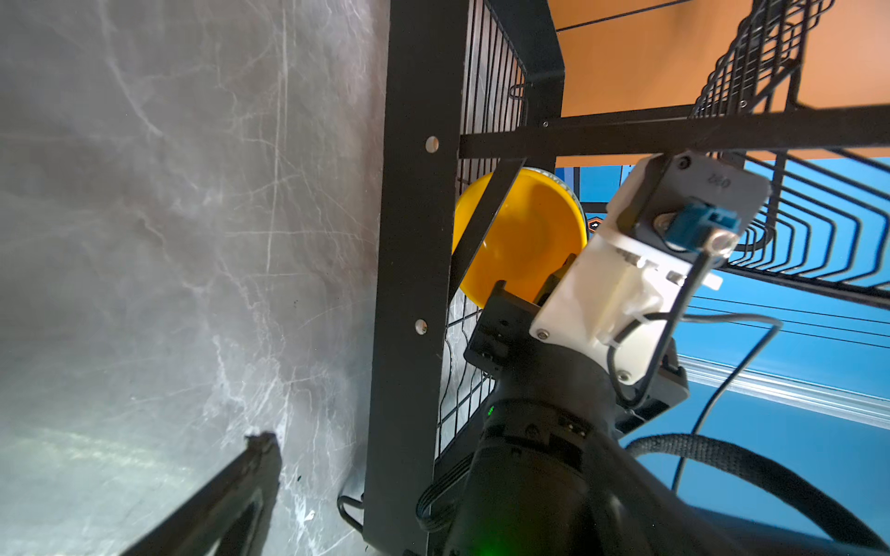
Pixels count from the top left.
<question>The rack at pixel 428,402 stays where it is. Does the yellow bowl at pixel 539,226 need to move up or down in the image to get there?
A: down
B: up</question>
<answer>A: down</answer>
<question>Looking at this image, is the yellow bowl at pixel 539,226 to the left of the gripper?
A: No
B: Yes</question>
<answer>A: No</answer>
